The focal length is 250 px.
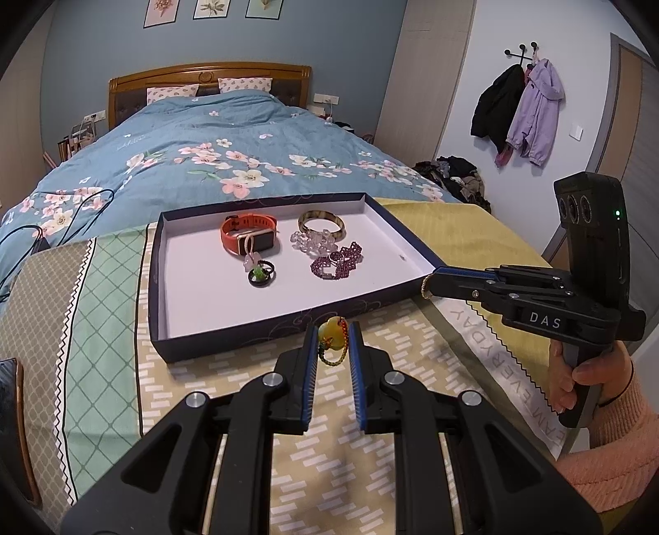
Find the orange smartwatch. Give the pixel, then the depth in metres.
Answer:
(248, 238), 0.243 metres

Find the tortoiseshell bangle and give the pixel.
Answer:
[321, 222]

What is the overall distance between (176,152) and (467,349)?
82.0 centimetres

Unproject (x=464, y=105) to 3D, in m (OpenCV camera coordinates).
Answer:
(1.026, -1.238, 1.477)

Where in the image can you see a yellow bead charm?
(331, 332)

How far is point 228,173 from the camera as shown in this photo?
55.1 cm

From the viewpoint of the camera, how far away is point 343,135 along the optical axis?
3.975 feet

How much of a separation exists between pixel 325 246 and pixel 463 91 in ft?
6.723

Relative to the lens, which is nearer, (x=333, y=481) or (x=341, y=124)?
(x=333, y=481)

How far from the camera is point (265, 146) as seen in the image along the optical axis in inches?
35.40

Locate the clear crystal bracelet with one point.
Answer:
(312, 243)

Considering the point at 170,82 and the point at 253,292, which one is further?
the point at 170,82

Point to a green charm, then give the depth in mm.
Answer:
(260, 277), 238 mm

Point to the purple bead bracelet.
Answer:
[336,265]

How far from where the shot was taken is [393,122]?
2.229 m

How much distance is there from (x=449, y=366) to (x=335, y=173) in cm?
69.3

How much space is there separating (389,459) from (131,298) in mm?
265

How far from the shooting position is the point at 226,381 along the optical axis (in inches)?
6.41

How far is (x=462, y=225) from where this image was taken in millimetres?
447

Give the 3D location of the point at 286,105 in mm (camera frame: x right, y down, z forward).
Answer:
(-395, -1386, 1849)

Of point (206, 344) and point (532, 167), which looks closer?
point (206, 344)

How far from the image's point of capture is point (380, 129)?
7.979 feet

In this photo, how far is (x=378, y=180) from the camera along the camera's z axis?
80.1cm
